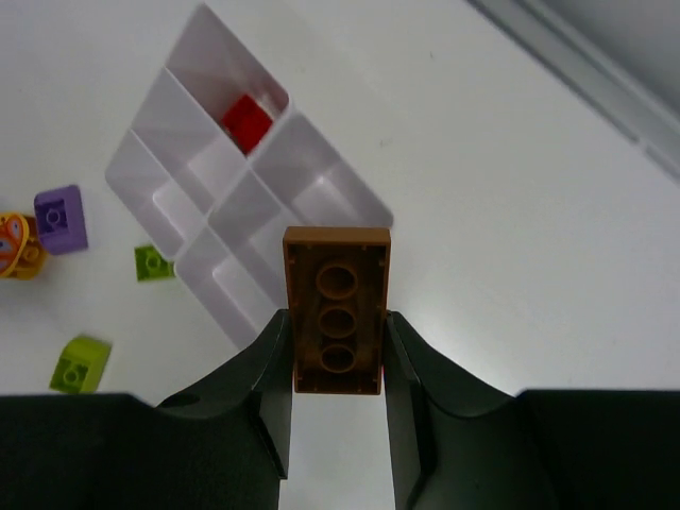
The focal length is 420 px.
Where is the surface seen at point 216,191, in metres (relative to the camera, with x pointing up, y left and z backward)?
(0.064, 0.123, -0.389)

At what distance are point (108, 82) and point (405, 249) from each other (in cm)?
33.4

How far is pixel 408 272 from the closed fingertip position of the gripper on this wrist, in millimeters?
232

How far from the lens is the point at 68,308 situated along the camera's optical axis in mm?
394

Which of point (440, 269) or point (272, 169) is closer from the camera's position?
point (272, 169)

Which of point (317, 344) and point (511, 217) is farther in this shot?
point (511, 217)

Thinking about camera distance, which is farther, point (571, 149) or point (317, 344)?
point (571, 149)

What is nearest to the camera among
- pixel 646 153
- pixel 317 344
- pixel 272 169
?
pixel 317 344

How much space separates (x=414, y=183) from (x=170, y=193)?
0.752 feet

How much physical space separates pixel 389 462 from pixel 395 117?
309 millimetres

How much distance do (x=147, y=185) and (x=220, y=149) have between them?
0.246 feet

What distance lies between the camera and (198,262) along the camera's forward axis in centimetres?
34.1

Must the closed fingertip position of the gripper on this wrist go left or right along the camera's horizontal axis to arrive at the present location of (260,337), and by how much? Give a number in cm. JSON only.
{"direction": "left", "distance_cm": 2.1}

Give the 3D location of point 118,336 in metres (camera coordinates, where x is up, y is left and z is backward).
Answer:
(-0.071, 0.214, -0.388)

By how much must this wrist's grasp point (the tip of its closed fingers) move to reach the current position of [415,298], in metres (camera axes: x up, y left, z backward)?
(-0.012, -0.063, -0.222)

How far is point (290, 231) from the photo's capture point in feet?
0.424

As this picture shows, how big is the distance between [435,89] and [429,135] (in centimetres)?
4.4

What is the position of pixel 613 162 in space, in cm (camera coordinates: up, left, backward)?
(8.7, -23.7, -36.9)

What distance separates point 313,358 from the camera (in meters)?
0.147

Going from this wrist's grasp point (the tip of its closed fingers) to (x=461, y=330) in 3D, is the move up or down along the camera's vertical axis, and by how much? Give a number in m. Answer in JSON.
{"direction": "down", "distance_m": 0.041}

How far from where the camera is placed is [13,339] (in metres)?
0.395

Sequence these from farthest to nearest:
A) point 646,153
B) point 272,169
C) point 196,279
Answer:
point 646,153 → point 196,279 → point 272,169

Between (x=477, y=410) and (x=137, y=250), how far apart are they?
1.232 ft

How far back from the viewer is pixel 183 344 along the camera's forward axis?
38.3 cm

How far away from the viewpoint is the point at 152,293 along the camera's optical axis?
38.9 cm

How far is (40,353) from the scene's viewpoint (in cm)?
39.2

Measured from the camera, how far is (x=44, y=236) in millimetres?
378
